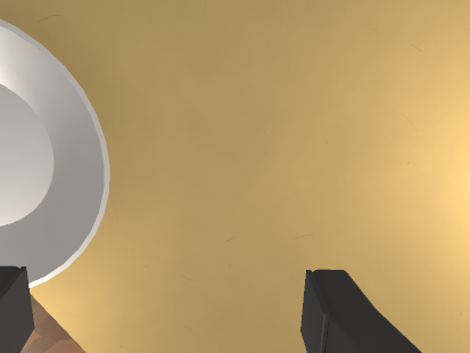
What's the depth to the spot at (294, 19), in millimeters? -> 253 mm
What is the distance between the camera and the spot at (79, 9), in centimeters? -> 24.0 cm
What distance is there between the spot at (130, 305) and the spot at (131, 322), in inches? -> 0.5 in
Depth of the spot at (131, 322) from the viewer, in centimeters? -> 30.5 cm
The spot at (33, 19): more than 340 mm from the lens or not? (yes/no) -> no
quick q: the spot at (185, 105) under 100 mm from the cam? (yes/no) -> no
